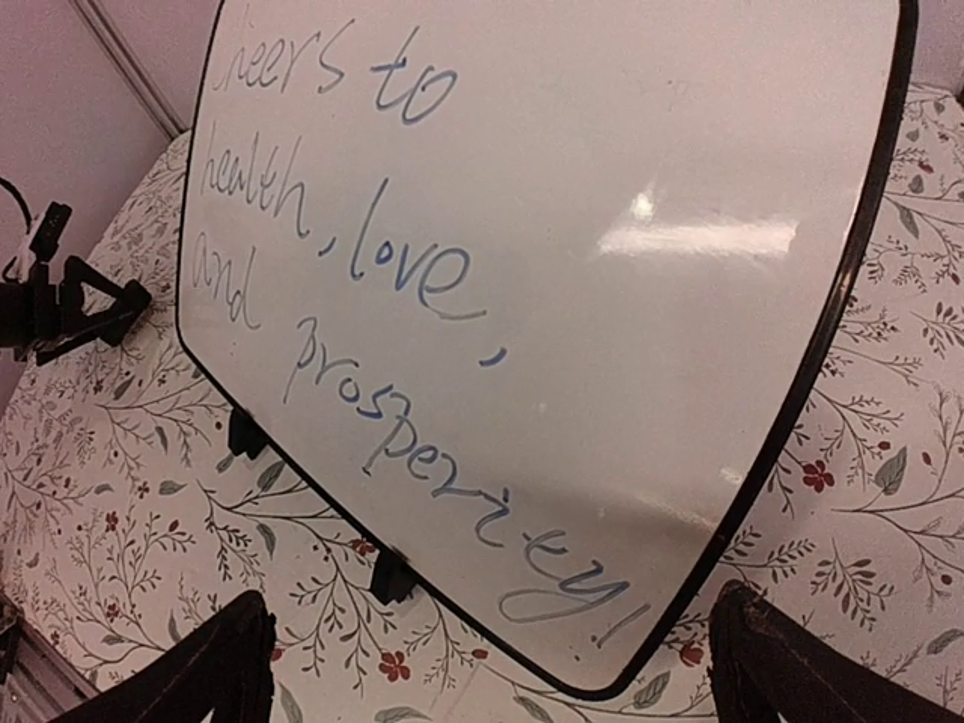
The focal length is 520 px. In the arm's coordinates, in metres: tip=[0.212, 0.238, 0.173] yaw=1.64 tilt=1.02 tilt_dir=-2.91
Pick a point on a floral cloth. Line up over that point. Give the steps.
Floral cloth: at (139, 526)
Where the gripper would land: (560, 632)
Offset right in the image ≈ -0.323 m
Offset up in the image ≈ 0.060 m
Image right, in the arm's axes = (cos(yaw), sin(yaw)) = (cos(1.64), sin(1.64)) = (-0.069, 0.998)
Image up, in the arm's axes = (-sin(yaw), cos(yaw)) = (-0.998, -0.069)
Move = offset right × image right + offset up × image up = -0.323 × (-0.069, 0.998) + 0.060 × (-0.998, -0.069) = (-0.038, -0.326) m
Goal = tip + move = (0.212, 0.238) + (-0.038, -0.326) = (0.174, -0.088) m
Distance to move = √((-0.038)² + (-0.326)²) = 0.328 m
Lined up to begin with (within 0.02 m)? 0.328 ≥ 0.02, so no
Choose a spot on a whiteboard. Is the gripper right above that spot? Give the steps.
Whiteboard: at (509, 264)
Where the gripper would land: (560, 632)
Offset right in the image ≈ 0.002 m
Offset up in the image ≈ 0.115 m
Image right, in the arm's axes = (cos(yaw), sin(yaw)) = (cos(1.64), sin(1.64)) = (-0.069, 0.998)
Image up, in the arm's axes = (-sin(yaw), cos(yaw)) = (-0.998, -0.069)
Move = offset right × image right + offset up × image up = 0.002 × (-0.069, 0.998) + 0.115 × (-0.998, -0.069) = (-0.115, -0.006) m
Goal = tip + move = (0.212, 0.238) + (-0.115, -0.006) = (0.097, 0.232) m
Distance to move = √((-0.115)² + (-0.006)²) = 0.115 m
Lined up (within 0.02 m)? 0.115 ≥ 0.02, so no
